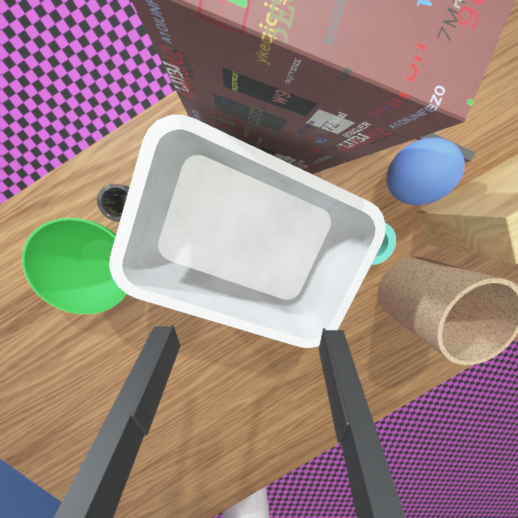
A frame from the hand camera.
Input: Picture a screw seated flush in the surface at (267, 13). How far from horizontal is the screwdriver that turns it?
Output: 90°
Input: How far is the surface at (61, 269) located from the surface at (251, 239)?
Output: 198 mm
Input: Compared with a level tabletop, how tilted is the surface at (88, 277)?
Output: 47°
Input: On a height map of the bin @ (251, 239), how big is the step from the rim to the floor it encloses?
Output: 85 mm
